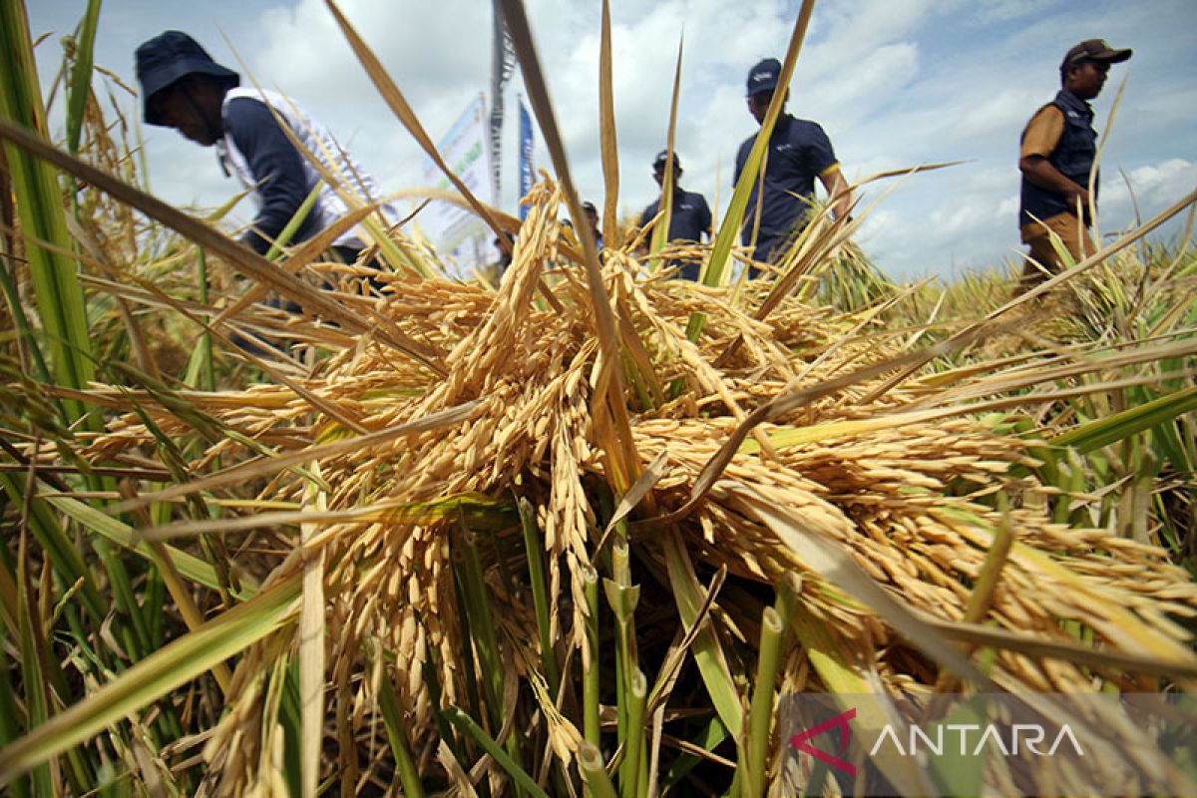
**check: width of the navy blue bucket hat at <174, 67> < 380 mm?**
yes

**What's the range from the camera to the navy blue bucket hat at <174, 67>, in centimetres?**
The navy blue bucket hat at <174, 67> sits about 203 cm away.

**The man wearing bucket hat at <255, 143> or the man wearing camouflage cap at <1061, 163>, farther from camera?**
The man wearing camouflage cap is further away.

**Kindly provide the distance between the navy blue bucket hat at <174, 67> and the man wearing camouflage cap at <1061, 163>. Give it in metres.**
My estimate is 3.12 m.

